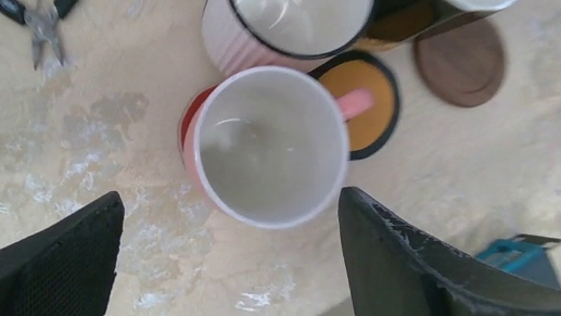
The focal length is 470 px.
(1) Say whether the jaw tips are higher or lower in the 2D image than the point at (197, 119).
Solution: In the 2D image, the jaw tips appear lower than the point at (197, 119).
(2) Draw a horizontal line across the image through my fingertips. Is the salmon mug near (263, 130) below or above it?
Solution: In the image, the salmon mug near (263, 130) is above the fingertips.
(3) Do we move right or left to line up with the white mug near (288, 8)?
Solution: Going by the photo, right.
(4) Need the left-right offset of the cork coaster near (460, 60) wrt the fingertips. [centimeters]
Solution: About 17.8 centimeters right, I think.
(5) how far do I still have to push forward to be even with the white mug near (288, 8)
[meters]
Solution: About 0.182 meters along the axis.
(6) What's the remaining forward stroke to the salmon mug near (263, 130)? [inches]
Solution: Something like 5.4 inches.
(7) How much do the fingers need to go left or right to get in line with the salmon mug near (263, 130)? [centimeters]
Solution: About 1.1 centimeters right.
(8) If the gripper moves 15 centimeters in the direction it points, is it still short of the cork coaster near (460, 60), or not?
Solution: Yes.
